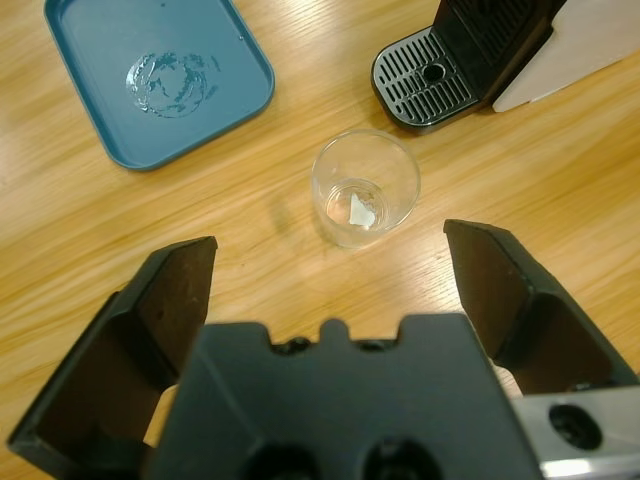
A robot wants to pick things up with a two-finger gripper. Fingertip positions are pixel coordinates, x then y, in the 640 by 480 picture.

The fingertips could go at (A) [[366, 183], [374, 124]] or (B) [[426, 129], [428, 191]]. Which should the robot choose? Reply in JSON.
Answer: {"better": "A", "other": "slips"}

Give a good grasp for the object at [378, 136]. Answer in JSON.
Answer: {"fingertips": [[307, 169], [418, 212]]}

